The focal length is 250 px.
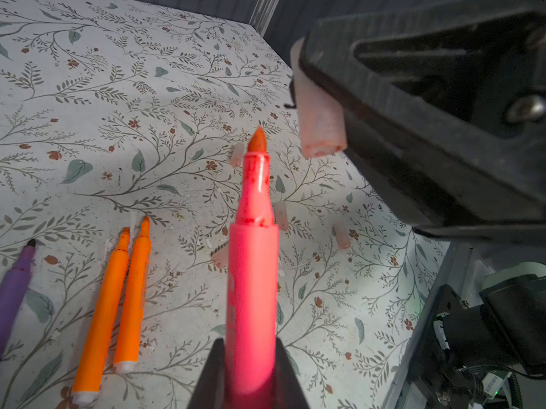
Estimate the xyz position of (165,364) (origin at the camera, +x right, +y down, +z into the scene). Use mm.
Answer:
(-84, 116, 187)

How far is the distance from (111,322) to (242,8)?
78.6cm

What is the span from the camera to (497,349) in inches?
12.20

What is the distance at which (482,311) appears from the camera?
0.330 metres

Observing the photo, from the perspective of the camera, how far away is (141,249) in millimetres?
211

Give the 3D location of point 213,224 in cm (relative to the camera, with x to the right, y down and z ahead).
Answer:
(-6.8, 2.1, 28.0)

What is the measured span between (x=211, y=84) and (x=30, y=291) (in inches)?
14.99

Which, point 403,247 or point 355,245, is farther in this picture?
point 403,247

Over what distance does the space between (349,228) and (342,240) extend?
0.110 ft

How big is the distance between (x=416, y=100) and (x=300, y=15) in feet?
2.462

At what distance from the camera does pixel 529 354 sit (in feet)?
0.915

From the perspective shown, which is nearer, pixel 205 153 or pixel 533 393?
pixel 205 153

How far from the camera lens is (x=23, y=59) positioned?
267mm

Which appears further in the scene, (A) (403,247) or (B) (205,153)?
(A) (403,247)

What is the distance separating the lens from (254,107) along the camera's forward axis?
466 mm

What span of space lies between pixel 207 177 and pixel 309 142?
244mm

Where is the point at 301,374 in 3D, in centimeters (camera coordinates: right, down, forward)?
(2.5, 14.9, 24.0)

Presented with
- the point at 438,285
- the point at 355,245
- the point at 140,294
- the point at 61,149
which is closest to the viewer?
the point at 140,294

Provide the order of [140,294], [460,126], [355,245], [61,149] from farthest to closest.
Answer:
[355,245]
[61,149]
[140,294]
[460,126]

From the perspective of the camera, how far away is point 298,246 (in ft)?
1.083

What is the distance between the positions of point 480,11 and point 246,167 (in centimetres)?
8.3

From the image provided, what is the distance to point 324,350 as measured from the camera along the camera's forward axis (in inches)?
10.52

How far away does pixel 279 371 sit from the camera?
0.069 m
